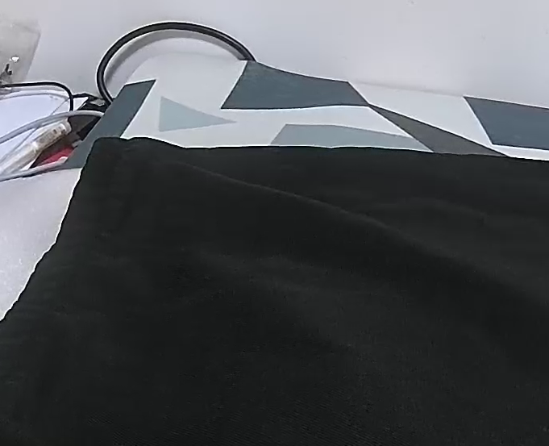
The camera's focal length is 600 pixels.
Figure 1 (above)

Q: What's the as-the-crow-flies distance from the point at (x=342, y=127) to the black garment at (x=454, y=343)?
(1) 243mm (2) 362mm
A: (1) 243mm
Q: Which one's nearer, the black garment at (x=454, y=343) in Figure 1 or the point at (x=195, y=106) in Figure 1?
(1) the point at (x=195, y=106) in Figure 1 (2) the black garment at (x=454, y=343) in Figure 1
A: (2) the black garment at (x=454, y=343) in Figure 1
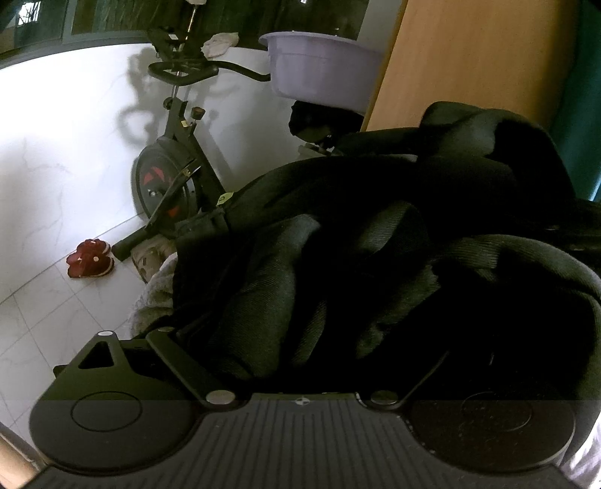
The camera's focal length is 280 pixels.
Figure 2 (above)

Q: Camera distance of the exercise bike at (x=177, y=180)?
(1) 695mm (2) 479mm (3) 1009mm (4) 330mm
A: (3) 1009mm
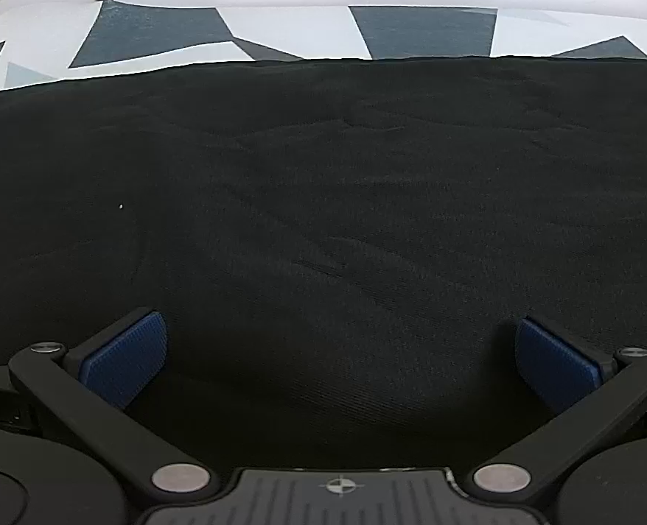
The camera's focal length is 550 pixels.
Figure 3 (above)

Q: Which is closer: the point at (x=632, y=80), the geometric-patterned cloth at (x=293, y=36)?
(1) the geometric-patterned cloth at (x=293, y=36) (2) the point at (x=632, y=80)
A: (2) the point at (x=632, y=80)
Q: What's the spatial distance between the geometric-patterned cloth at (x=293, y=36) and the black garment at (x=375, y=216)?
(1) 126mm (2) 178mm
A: (2) 178mm
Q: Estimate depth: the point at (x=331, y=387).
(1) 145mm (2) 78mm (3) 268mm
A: (1) 145mm
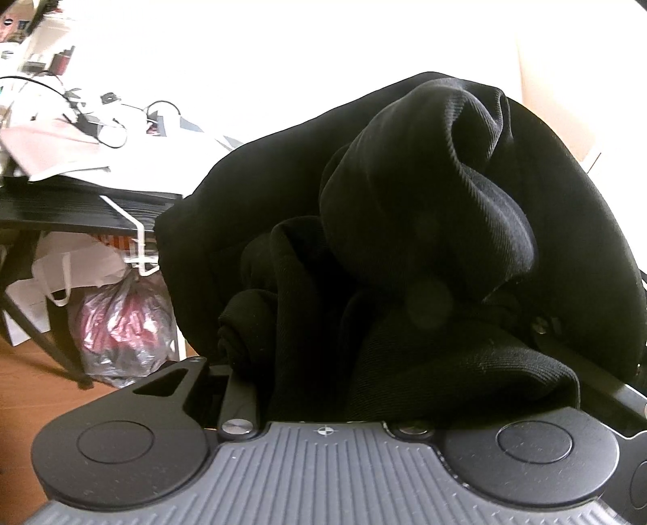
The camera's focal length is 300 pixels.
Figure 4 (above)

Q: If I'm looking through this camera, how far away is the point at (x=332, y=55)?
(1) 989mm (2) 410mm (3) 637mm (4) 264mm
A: (1) 989mm
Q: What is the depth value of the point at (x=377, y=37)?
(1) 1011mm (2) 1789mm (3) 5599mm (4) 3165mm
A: (1) 1011mm
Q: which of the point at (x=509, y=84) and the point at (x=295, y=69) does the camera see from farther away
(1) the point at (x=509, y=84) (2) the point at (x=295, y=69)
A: (1) the point at (x=509, y=84)
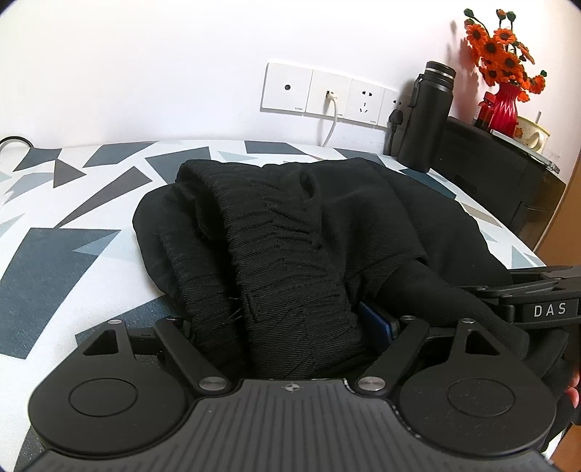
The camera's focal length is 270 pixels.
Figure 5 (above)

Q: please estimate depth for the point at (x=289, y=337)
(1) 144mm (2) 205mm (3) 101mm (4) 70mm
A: (3) 101mm
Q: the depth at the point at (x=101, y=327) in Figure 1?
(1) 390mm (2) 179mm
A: (2) 179mm
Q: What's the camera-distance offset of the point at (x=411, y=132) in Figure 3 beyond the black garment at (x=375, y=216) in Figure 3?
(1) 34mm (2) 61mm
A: (1) 34mm
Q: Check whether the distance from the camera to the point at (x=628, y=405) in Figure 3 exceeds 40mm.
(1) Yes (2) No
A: (1) Yes
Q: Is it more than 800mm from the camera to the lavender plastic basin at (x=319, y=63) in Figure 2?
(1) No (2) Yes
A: (1) No
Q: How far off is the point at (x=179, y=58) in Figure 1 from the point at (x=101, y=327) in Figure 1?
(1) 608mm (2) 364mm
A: (2) 364mm
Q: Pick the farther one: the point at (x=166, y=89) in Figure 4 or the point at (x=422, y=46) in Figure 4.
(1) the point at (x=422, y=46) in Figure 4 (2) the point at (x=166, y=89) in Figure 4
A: (1) the point at (x=422, y=46) in Figure 4
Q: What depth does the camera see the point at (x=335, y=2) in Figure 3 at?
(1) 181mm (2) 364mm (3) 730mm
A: (2) 364mm
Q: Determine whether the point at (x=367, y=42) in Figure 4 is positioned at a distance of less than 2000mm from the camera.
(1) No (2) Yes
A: (2) Yes
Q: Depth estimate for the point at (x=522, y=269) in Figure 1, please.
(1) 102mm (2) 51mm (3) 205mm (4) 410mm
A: (3) 205mm
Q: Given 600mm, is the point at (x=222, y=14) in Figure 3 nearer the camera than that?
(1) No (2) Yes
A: (2) Yes
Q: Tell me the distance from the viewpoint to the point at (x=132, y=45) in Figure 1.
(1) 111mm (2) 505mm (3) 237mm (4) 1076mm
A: (2) 505mm
